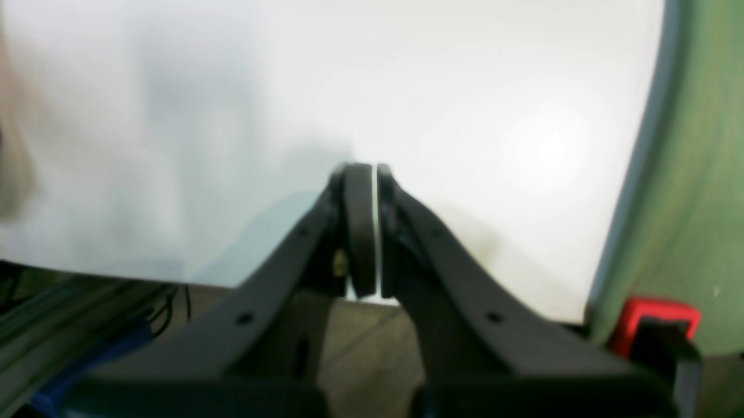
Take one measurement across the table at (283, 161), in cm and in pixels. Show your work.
Actual size ≈ 26.9 cm
Endpoints: (33, 161), (628, 161)
Size in pixels = 628 - 33 = 595 px
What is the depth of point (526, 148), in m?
0.128
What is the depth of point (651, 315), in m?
0.133
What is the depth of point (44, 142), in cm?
15.0
